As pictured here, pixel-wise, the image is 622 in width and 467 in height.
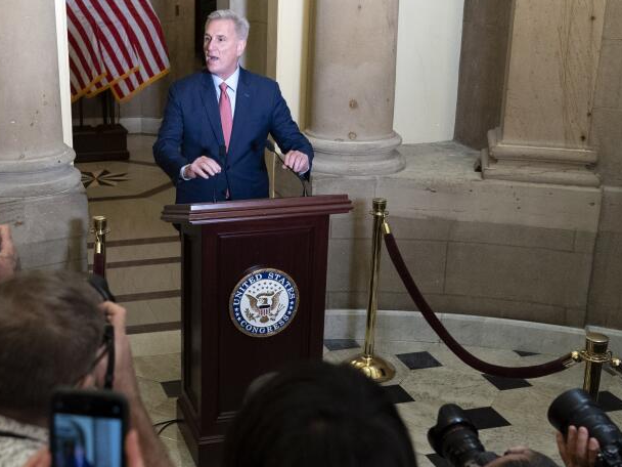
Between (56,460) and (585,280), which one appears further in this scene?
(585,280)

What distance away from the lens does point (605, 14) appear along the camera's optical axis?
5.63 metres

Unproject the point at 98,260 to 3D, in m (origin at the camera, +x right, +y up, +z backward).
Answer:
(-1.02, -0.13, -4.38)

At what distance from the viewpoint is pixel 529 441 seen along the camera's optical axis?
4.79m

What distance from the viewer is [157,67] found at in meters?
9.45

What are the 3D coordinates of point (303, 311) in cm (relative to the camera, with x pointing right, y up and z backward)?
(-4, -37, -438)

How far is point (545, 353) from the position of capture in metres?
5.98

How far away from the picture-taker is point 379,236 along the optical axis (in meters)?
5.20

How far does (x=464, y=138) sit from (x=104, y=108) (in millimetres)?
4621

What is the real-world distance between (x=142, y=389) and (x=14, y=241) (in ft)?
3.93

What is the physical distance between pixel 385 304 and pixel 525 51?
176 centimetres

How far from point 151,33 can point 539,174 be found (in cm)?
490

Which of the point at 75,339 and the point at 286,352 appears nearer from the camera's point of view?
the point at 75,339

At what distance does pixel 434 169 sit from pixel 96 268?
2.53 metres

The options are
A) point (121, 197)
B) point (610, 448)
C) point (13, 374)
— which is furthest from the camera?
point (121, 197)

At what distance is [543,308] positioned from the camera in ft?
19.7

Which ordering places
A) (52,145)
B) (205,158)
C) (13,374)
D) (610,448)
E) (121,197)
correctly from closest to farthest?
(13,374)
(610,448)
(205,158)
(52,145)
(121,197)

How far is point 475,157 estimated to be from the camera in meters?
6.28

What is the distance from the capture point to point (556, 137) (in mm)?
5840

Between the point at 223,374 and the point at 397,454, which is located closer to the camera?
the point at 397,454

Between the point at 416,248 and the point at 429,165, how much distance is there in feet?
1.84

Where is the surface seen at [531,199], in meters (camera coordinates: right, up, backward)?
(1.32, 0.20, -5.83)

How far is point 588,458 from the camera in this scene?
2.32 metres
